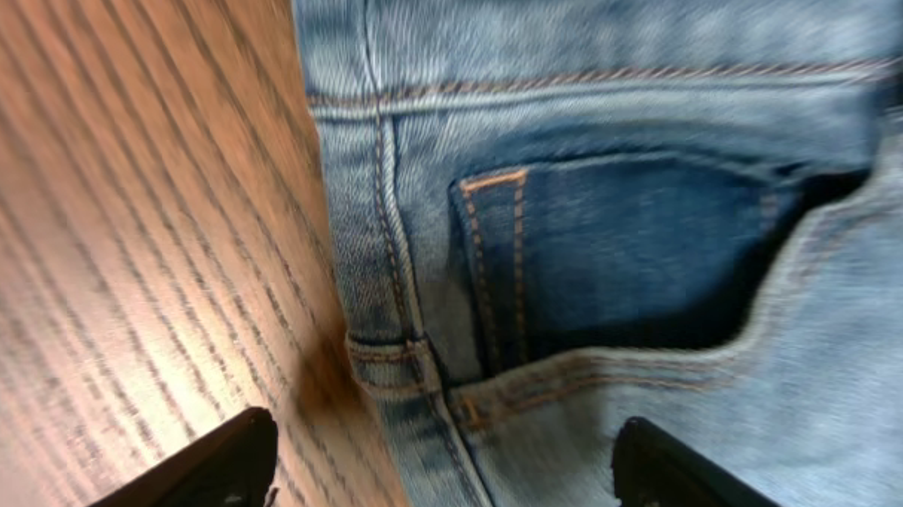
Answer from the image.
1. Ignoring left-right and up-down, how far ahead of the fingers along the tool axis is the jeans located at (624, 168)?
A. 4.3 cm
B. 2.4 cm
B
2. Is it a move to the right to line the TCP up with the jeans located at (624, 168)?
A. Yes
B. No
A
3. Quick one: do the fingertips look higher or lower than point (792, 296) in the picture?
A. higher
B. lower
B
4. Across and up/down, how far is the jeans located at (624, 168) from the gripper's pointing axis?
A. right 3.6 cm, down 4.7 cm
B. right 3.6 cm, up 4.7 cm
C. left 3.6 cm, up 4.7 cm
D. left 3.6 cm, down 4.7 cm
B
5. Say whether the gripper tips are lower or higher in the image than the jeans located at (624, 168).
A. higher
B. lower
B
